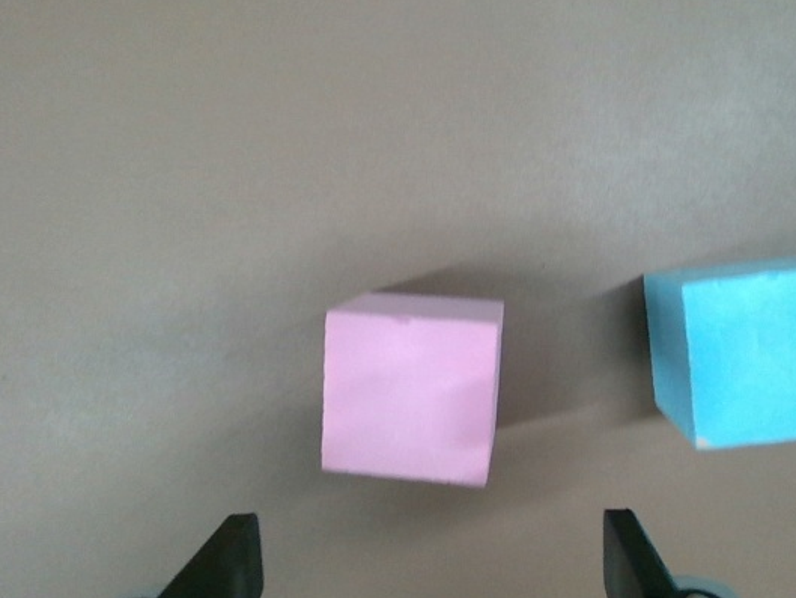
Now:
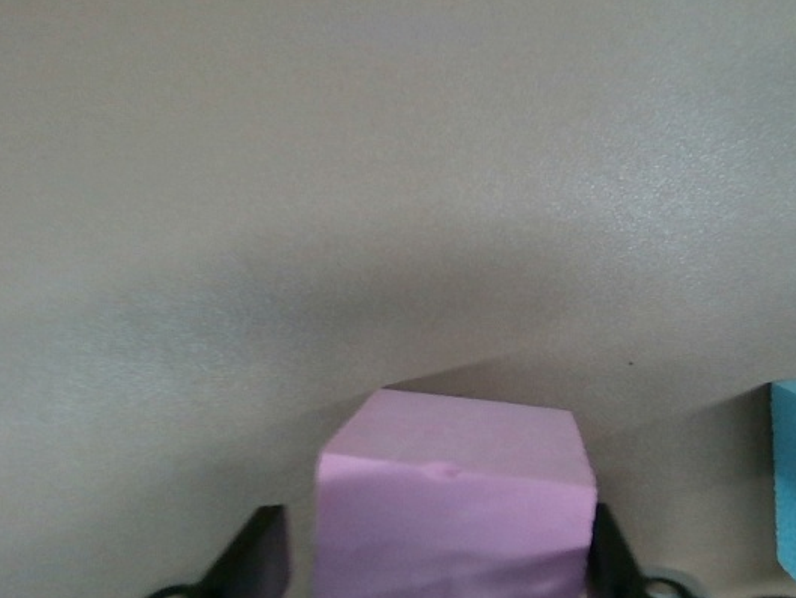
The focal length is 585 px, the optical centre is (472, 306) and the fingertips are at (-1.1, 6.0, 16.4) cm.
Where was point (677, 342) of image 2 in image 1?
[576, 249]
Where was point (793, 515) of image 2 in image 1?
[657, 364]
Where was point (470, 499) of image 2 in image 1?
[421, 336]
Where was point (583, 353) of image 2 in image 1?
[510, 259]
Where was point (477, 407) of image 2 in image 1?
[437, 299]
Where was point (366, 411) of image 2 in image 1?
[358, 300]
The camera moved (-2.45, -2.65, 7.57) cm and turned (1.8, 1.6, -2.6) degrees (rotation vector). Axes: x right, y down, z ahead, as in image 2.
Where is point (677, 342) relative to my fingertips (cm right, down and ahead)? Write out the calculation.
Match in image 1: (576, 249)
Lens distortion: small
With the camera's turn undone = (576, 249) rotated by (-1.8, -1.6, 2.6) degrees = (561, 272)
Disparity in x = 561 − 677 = -116 px
Pixels from centre = 561 − 472 = 89 px
Depth = (focal length × move right − pixels from centre × move ahead) ÷ disparity = (585 × (-2.45) − 89 × 7.57) ÷ (-116) = (-1433.25 − 673.73) ÷ (-116) = -2106.98 ÷ (-116) = 18.2 cm
Right of the camera = (x − centre x) × depth ÷ focal length = (677 − 472) × 18.2 ÷ 585 = 6.4 cm
Down from the camera = (y − centre y) × depth ÷ focal length = (342 − 306) × 18.2 ÷ 585 = 1.1 cm
From the fingertips = (right, down, depth) − fingertips = (6.4, 1.1, 18.2) − (-1.1, 6.0, 16.4) = (7.5, -4.9, 1.8) cm
Between the fingers? no
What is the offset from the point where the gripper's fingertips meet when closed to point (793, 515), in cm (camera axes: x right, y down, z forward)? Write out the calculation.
Match in image 1: (657, 364)
Lens distortion: small
With the camera's turn undone = (657, 364) rotated by (-1.8, -1.6, 2.6) degrees = (637, 390)
Disparity in x = 637 − 793 = -156 px
Pixels from centre = 637 − 472 = 165 px
Depth = (focal length × move right − pixels from centre × move ahead) ÷ disparity = (585 × (-2.45) − 165 × 7.57) ÷ (-156) = (-1433.25 − 1249.05) ÷ (-156) = -2682.3 ÷ (-156) = 17.2 cm
Right of the camera ≈ 9.6 cm
Down from the camera ≈ 6.2 cm
From the fingertips = (right, down, depth) − fingertips = (9.6, 6.2, 17.2) − (-1.1, 6.0, 16.4) = (10.7, 0.2, 0.8) cm
Between the fingers? no
